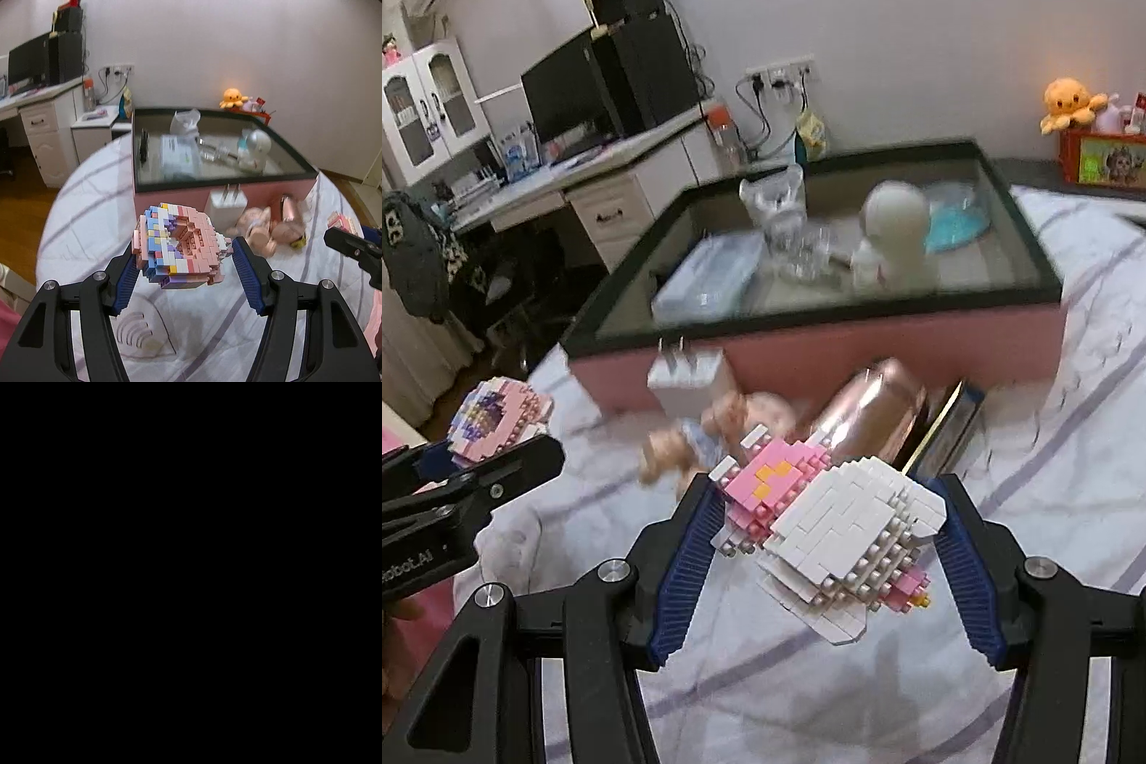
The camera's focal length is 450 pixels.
3D distance between the point at (758,9) and the pink storage box seen at (831,347): 141.7 centimeters
d_depth(the point at (904,47), the point at (506,411)): 80.1 centimeters
depth to the point at (819,439): 17.3 centimeters
